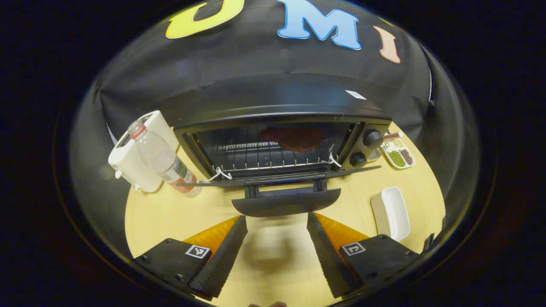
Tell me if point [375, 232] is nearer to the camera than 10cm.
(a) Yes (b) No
(b)
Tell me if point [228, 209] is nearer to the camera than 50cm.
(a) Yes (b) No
(a)
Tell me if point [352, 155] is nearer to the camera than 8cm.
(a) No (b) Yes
(a)
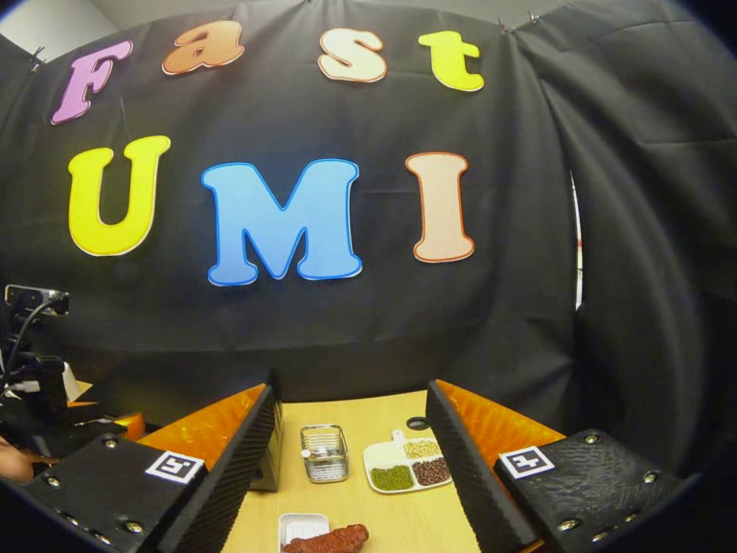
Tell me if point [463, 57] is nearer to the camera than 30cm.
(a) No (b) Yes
(a)
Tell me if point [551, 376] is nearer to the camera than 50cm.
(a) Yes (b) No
(b)
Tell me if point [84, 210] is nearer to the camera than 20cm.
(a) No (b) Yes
(a)
